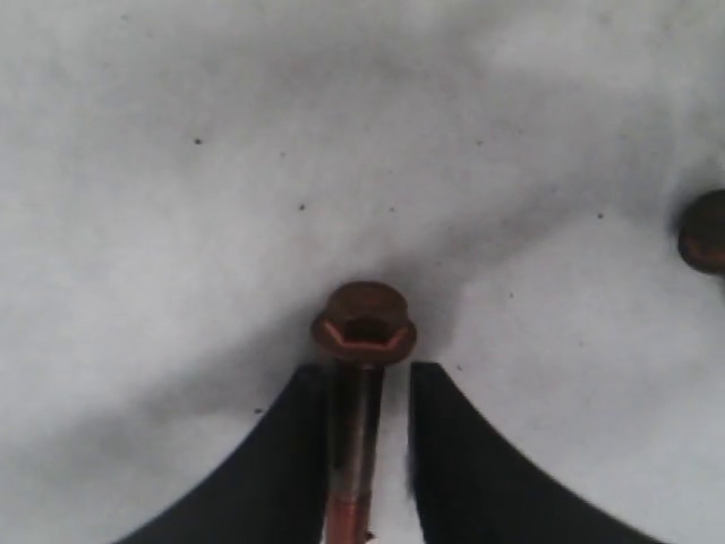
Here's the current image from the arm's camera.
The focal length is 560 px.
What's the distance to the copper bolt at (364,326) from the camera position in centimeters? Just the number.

10.8

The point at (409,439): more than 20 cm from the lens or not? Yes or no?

No

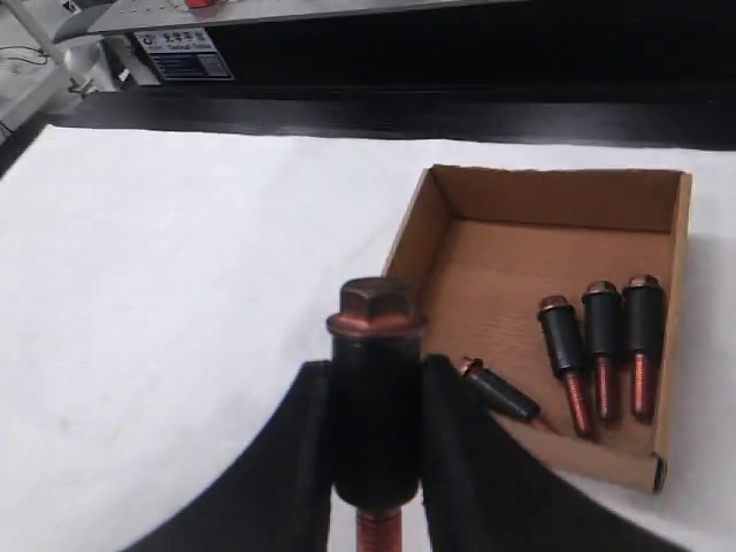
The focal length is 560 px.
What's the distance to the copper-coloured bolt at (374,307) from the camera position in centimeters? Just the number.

10.2

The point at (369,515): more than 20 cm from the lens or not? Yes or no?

No

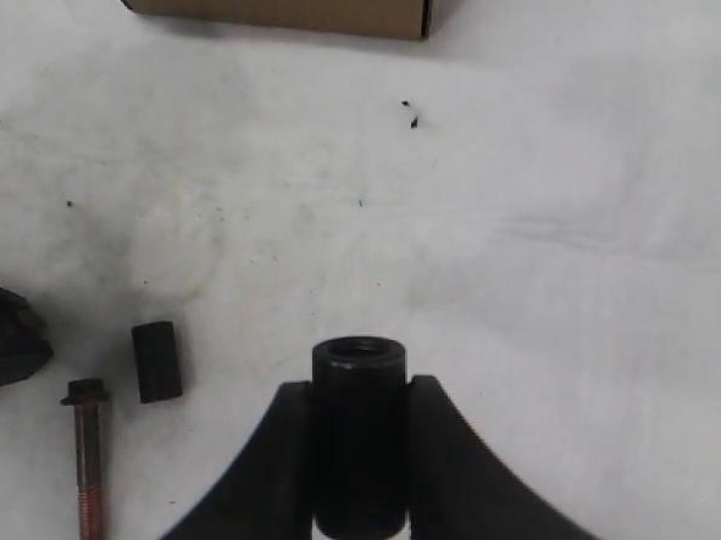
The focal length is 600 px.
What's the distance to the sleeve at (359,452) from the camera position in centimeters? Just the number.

10.6

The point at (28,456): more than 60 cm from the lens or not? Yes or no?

No

